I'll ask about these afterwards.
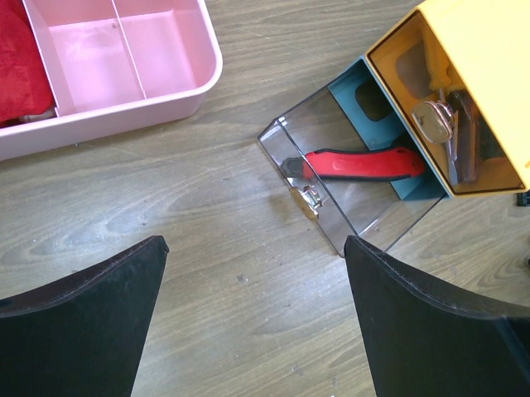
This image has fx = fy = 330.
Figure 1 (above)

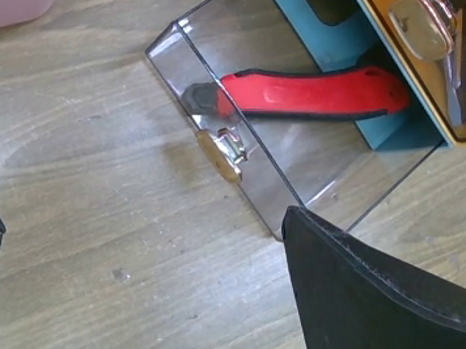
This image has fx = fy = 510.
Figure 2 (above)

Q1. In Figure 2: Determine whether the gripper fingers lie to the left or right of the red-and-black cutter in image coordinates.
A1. Left.

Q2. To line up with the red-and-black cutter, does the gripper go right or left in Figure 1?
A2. Right.

